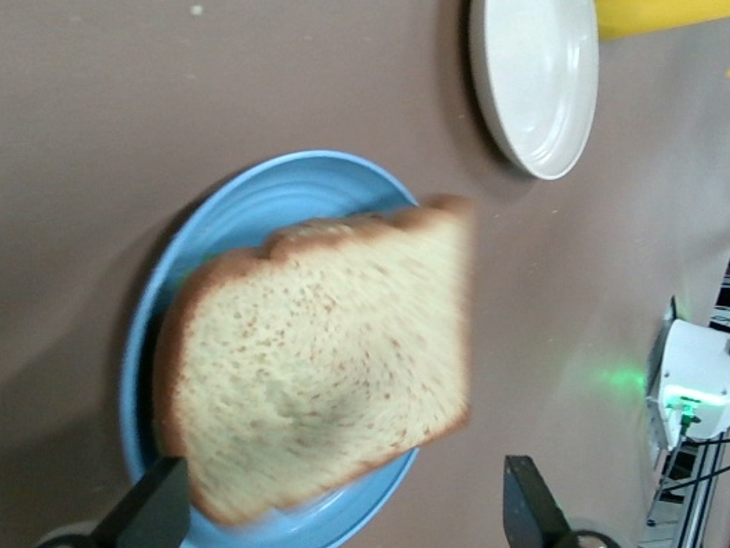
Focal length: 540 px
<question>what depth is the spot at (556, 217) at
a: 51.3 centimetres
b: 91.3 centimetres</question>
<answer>a: 51.3 centimetres</answer>
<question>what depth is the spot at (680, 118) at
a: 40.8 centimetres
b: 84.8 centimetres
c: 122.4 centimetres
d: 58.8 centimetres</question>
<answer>b: 84.8 centimetres</answer>
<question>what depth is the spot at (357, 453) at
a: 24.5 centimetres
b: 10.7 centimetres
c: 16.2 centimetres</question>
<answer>a: 24.5 centimetres</answer>
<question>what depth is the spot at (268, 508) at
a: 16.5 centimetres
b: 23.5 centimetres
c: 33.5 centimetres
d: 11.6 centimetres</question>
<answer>b: 23.5 centimetres</answer>
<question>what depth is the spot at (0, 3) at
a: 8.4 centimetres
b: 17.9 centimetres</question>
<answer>b: 17.9 centimetres</answer>
